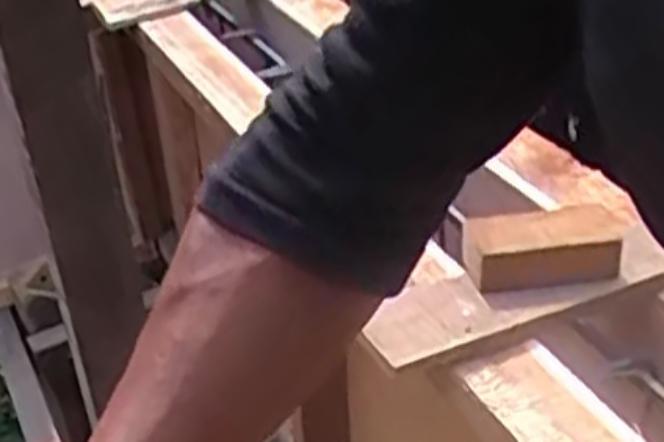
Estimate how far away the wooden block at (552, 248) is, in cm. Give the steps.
Opposite edges: (461, 258), (623, 239)
Actual span ≈ 11.7 cm
Span in pixels = √((623 - 461)² + (258 - 239)²) = 163 px
Focal length ≈ 1000 px
Depth = focal length · actual span / span in pixels = 1000 · 11.7 / 163 = 71.8 cm
